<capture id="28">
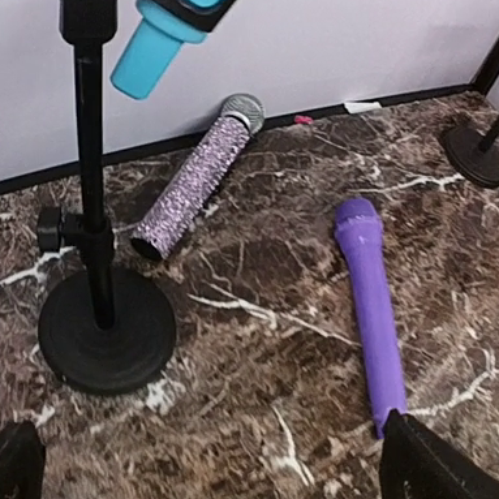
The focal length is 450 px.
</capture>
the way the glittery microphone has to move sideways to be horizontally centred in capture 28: right.
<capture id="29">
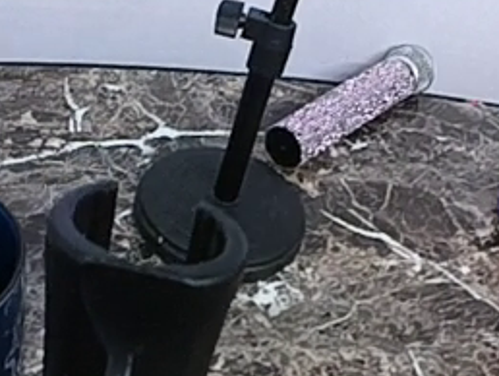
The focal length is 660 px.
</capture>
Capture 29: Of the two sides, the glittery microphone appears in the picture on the right.
